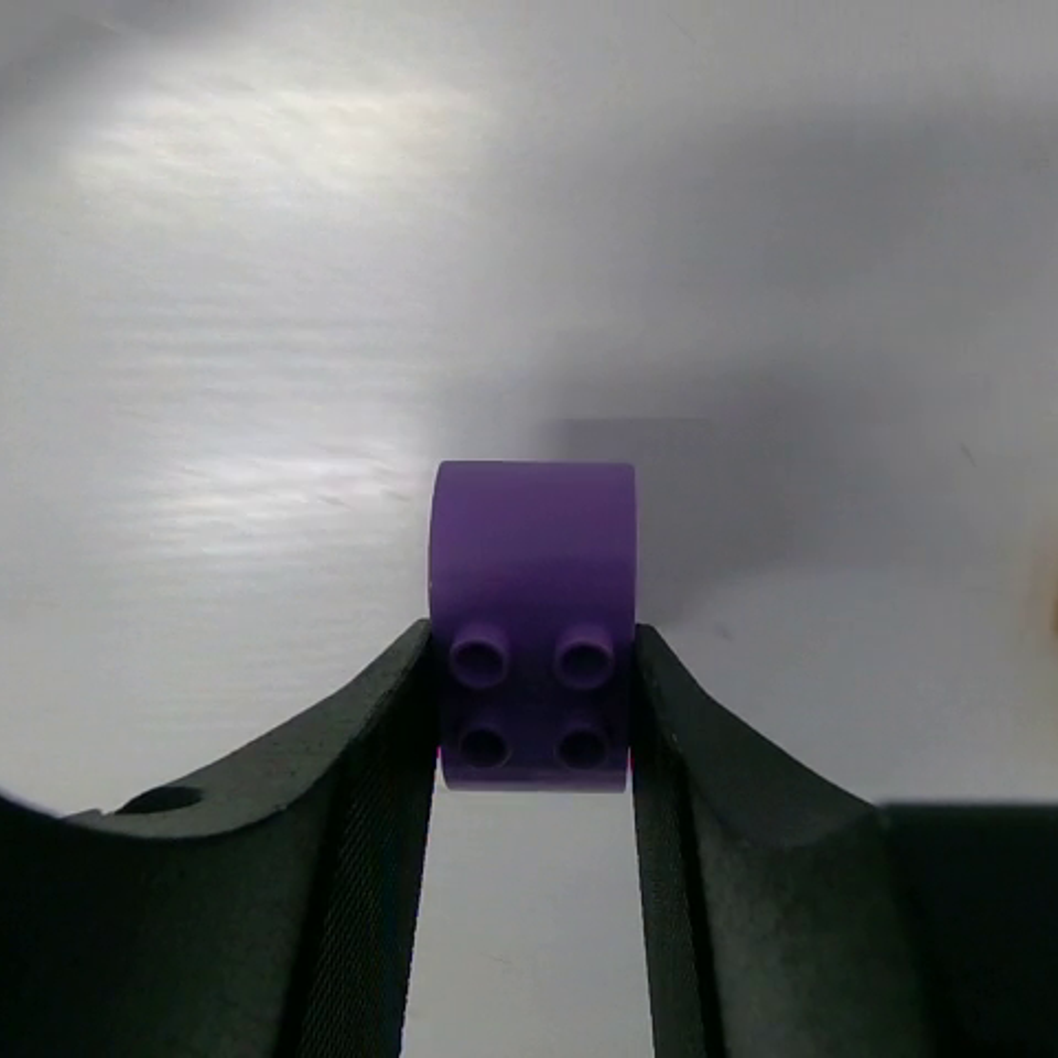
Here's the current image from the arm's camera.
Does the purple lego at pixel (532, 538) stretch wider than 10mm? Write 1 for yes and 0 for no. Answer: 1
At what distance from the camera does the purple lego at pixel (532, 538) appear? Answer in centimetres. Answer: 12.7cm
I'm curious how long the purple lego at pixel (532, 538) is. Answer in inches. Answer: 2.0in
